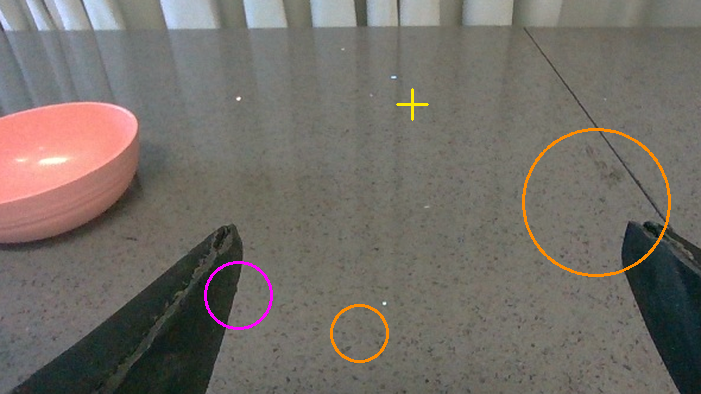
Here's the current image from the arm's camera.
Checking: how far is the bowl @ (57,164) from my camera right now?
about 38.4 centimeters

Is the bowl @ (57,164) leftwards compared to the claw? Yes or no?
yes

